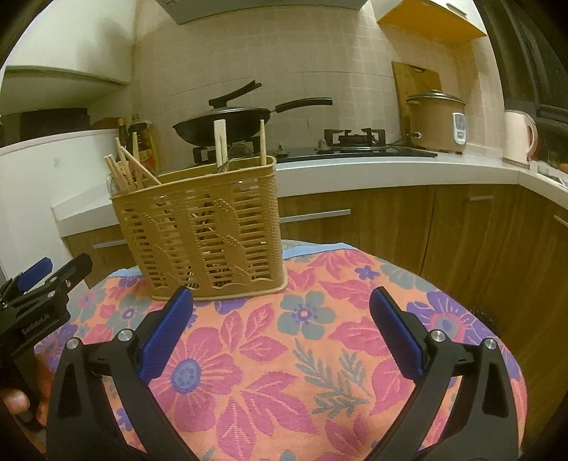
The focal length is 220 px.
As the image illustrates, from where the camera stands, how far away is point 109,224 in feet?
1.249

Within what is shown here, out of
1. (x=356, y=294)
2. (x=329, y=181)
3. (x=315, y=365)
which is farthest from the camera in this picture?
(x=329, y=181)

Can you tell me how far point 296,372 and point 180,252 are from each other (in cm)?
16.6

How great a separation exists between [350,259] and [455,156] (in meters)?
0.581

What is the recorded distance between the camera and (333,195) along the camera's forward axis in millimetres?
395

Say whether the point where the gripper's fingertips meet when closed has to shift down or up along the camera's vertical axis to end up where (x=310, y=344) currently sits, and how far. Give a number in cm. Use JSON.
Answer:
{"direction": "down", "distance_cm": 6.7}

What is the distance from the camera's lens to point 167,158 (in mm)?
881

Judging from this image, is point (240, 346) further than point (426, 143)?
No

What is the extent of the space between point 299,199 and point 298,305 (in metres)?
0.217

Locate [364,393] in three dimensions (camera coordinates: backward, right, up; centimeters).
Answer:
(-12.5, 6.3, -12.5)

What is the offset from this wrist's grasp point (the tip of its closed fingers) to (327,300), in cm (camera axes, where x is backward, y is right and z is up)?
(-9.8, 4.8, -3.9)

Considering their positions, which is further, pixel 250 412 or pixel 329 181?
pixel 329 181

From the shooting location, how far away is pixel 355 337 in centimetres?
17.8

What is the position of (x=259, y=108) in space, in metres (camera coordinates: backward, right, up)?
(-0.543, -0.068, 0.346)

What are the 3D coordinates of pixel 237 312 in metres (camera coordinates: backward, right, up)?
(-0.224, -0.051, -0.089)

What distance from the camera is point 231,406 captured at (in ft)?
0.412

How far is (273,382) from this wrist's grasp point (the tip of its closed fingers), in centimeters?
8.9

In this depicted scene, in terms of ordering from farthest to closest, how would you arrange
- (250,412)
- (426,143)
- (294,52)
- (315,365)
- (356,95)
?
(356,95) → (294,52) → (426,143) → (315,365) → (250,412)

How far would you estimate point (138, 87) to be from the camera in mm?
710

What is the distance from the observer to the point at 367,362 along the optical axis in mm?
151

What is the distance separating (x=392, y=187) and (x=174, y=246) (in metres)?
0.399

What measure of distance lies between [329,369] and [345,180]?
1.031ft

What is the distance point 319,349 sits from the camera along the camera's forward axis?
0.173 metres

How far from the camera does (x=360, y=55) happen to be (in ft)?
2.384

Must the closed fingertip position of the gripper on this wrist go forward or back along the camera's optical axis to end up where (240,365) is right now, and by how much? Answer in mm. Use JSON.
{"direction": "forward", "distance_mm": 33}

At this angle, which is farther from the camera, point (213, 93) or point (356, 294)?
point (213, 93)

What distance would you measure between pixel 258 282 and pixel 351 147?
0.507 meters
